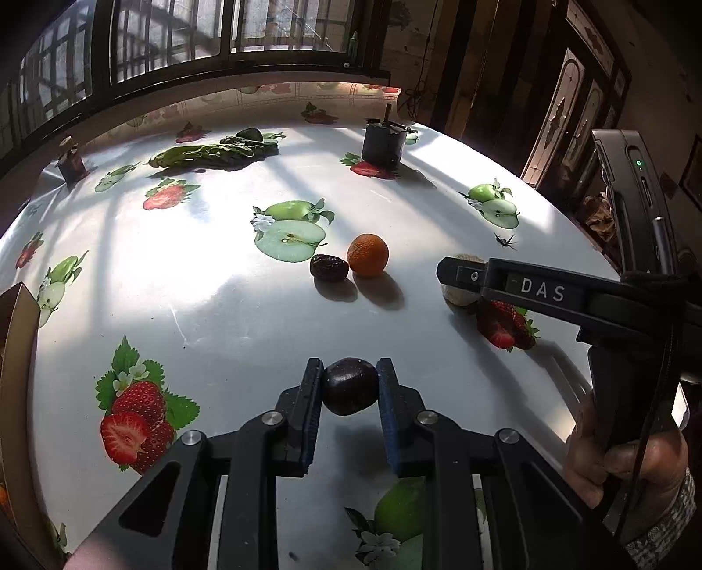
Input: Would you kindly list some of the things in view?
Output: Gripper, round orange fruit, leafy greens, black container, hand, windows.
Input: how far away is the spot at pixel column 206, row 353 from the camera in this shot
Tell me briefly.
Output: About 5.7 in from the camera.
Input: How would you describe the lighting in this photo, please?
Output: Bright light falls across the table, leaving strong glare and distinct shadows, while the room's edges are dim.
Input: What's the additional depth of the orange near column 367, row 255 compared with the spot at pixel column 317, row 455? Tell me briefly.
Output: About 2.6 in.
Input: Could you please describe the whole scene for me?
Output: A black gripper is holding a dark, shiny, rounded object above a table with a white covering printed with fruit. Several items rest on the table, and a hand on the right holds another black device. Windows and a patterned door can be seen in the background.
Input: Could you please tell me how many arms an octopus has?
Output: An octopus has eight arms.
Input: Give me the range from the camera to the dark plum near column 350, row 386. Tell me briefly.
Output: The depth is 4.2 in.
